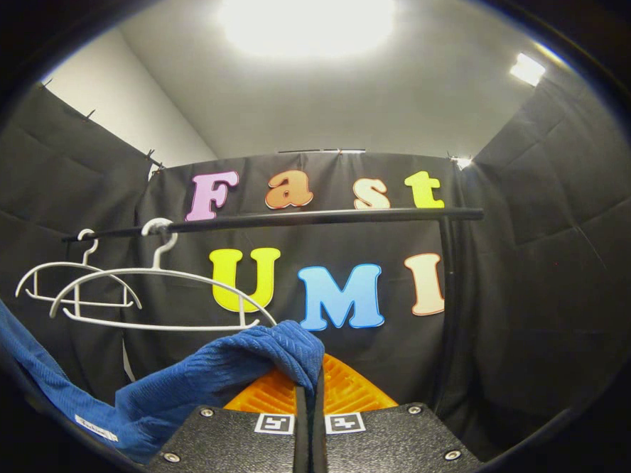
Q1. what is distance of the spot at (x=164, y=109) to the camera
A: 398.8 centimetres
B: 257.3 centimetres
C: 166.0 centimetres
D: 618.1 centimetres
A1. C

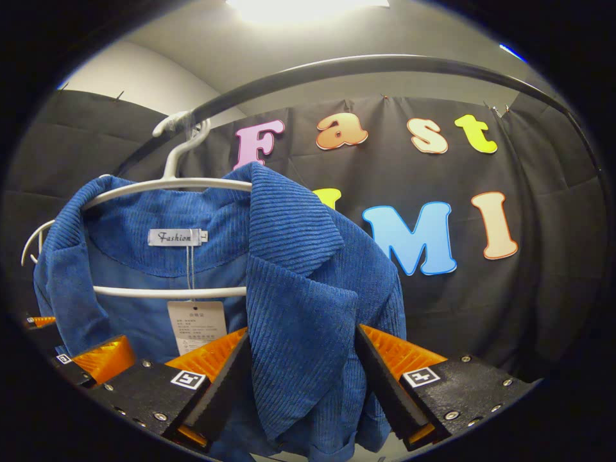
Q2. what is distance of the spot at (x=425, y=308) to the camera
A: 99.8 centimetres
B: 60.2 centimetres
C: 36.3 centimetres
A2. B

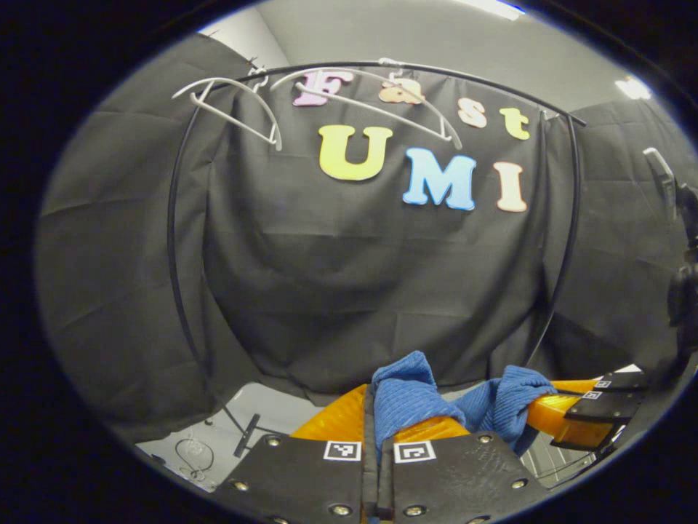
Q3. what is distance of the spot at (x=331, y=201) to the camera
A: 173.4 centimetres
B: 97.1 centimetres
A3. B

